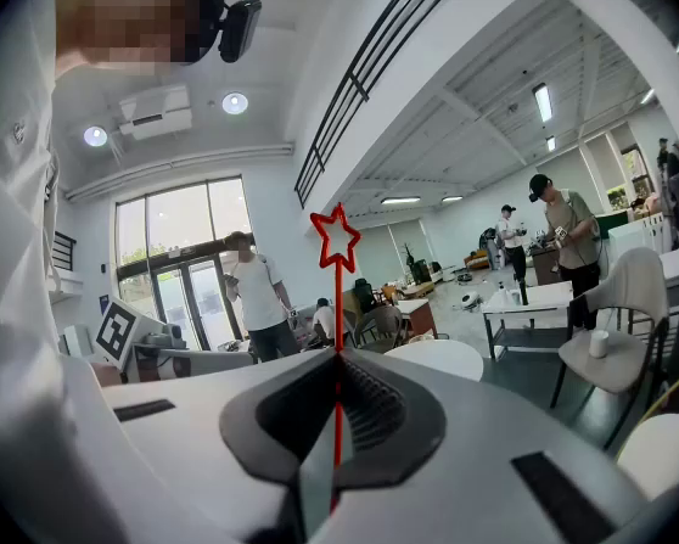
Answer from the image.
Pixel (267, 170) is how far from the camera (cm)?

436

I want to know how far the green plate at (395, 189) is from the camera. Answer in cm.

no green plate in this image

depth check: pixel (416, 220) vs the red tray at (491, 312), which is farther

not in frame

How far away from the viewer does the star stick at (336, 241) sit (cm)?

490

